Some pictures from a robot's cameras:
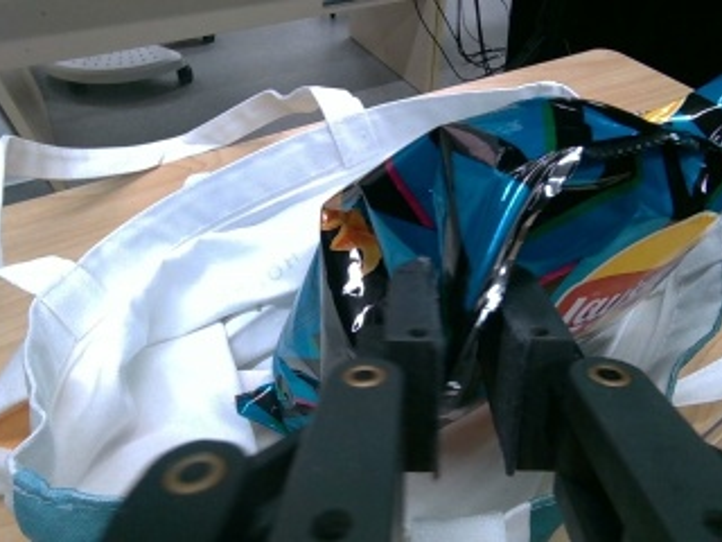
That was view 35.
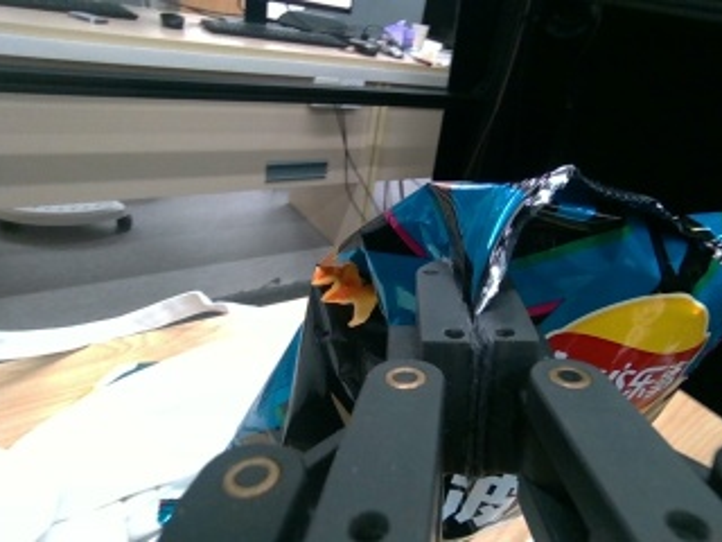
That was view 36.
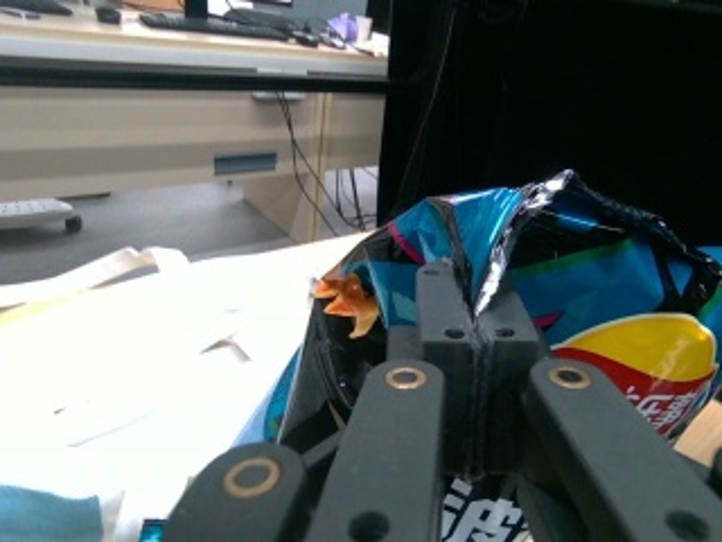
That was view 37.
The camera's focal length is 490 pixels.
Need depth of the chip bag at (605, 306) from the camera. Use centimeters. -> Somewhere near 11.7 cm.
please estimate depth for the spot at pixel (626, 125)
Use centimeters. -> That's 116.9 cm.
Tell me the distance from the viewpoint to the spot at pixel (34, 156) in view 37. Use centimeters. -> It's about 130.2 cm away.
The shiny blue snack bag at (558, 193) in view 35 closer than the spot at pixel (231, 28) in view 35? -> yes
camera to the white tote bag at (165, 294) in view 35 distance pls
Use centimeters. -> Somewhere near 25.8 cm.
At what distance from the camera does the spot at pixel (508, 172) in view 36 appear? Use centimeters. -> Around 148.8 cm.
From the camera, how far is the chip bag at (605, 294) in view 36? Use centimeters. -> It's about 11.5 cm away.
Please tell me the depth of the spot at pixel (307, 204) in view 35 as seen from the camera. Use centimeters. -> About 29.9 cm.
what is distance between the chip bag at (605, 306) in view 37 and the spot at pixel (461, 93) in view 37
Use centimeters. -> It comes to 149.2 cm.
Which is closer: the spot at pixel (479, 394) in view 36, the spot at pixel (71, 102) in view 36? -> The spot at pixel (479, 394) in view 36.
